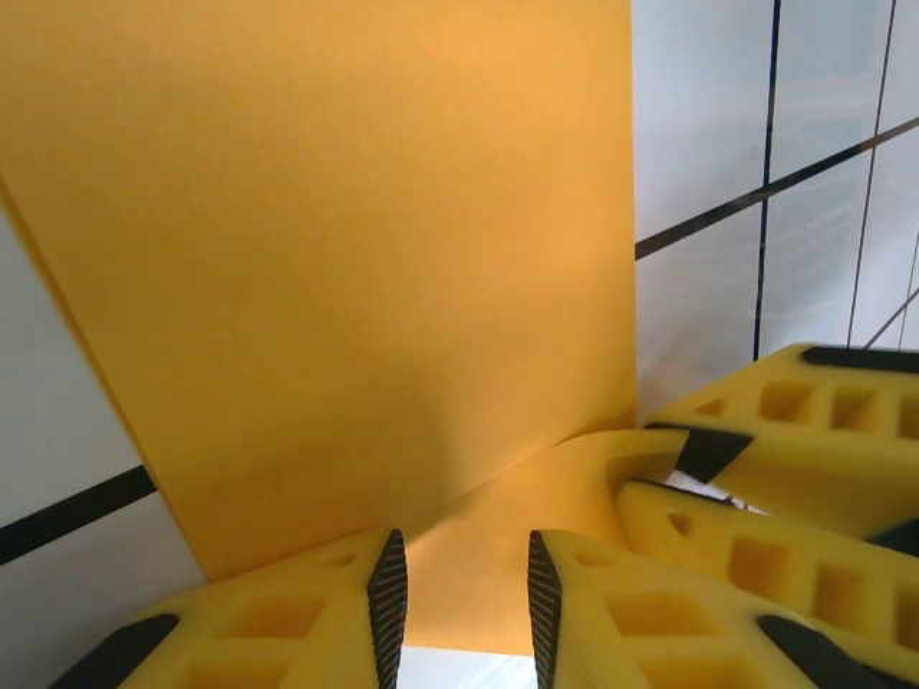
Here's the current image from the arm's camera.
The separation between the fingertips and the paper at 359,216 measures 5.7 cm.
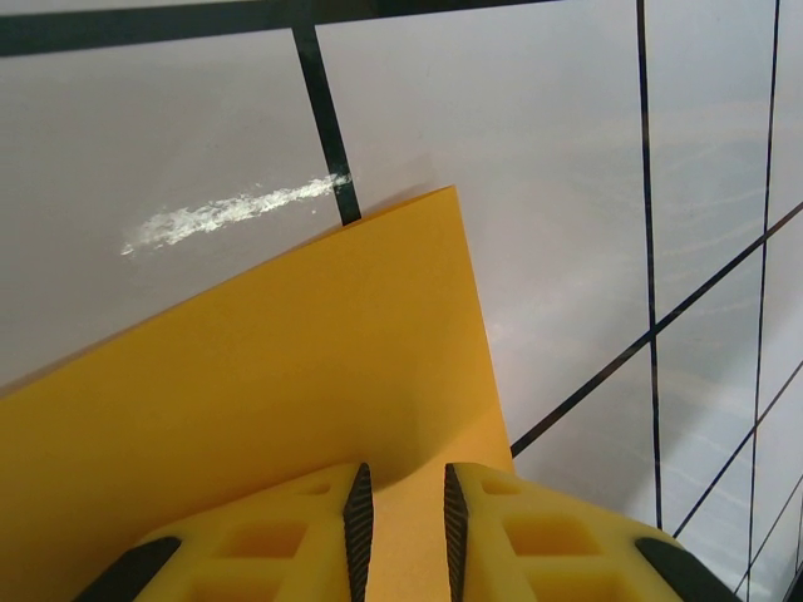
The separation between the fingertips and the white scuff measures 5.8 cm.
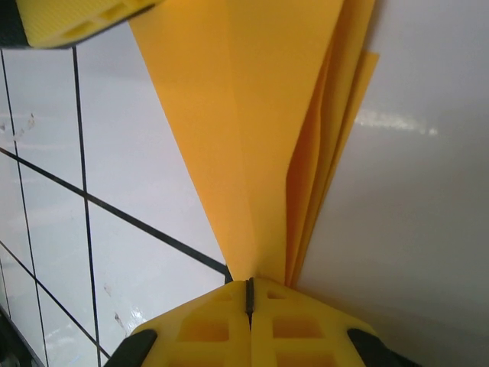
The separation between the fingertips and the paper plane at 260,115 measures 5.5 cm.
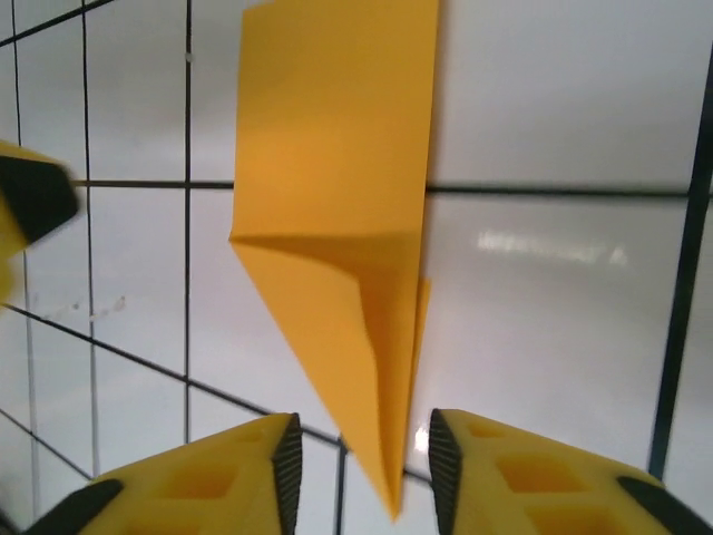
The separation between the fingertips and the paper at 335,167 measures 10.2 cm.
